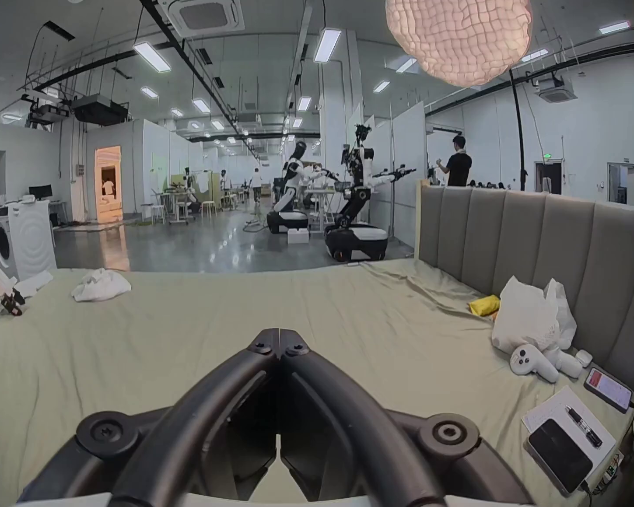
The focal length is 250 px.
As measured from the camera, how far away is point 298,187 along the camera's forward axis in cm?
408.9

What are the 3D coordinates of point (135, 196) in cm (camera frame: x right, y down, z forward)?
(-500.0, -148.4, 548.2)

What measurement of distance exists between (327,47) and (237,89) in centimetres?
394.8

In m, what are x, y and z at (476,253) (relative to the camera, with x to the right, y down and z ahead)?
(0.569, 0.016, 0.780)

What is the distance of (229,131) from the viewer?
6327 mm

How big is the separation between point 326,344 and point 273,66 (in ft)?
23.80

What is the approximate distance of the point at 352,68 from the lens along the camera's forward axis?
16.630 ft

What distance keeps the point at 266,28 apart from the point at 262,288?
623.9 centimetres

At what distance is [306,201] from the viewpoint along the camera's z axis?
4.41 meters

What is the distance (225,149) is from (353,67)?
13.825ft

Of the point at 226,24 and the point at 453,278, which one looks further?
the point at 226,24

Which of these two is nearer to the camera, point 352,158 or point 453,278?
point 453,278

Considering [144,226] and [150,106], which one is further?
[150,106]

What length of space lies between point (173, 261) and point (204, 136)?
16.651ft

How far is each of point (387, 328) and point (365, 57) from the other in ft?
23.68

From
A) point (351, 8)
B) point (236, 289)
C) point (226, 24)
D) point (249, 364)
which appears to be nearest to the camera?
point (249, 364)

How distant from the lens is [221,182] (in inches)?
248.17

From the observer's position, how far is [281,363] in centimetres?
8.3

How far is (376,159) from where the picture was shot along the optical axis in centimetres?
384.6

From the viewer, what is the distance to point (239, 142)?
634.0cm

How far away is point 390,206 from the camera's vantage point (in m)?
3.62

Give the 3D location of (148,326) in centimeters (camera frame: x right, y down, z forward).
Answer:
(-44.9, 21.5, 56.1)

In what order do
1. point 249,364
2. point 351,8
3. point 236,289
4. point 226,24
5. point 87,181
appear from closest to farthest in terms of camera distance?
point 249,364 → point 236,289 → point 226,24 → point 351,8 → point 87,181
